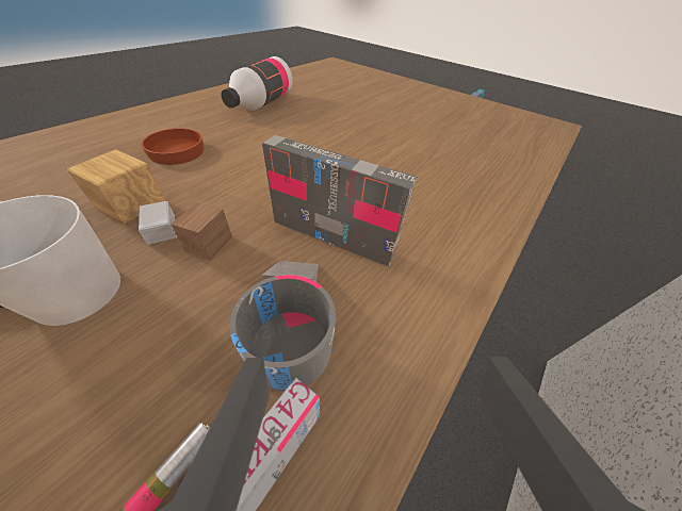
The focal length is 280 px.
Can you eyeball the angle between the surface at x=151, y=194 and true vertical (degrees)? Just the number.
0
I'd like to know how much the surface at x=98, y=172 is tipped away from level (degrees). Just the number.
0
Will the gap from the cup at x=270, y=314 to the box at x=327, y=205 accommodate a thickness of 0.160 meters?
No
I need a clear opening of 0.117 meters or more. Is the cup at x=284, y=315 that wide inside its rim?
No
